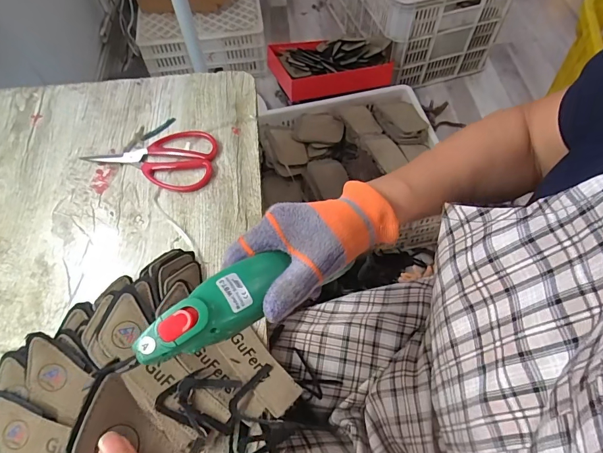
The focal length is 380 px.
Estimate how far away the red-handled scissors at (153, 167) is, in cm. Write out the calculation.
Edge pixels: (80, 158), (219, 145)
True size across the line of sight ~ 19.3 cm
Size in pixels = sqrt((219 - 80)**2 + (158 - 145)**2) = 140 px
Distance = focal length * true size / size in pixels = 380 * 19.3 / 140 = 52.4 cm
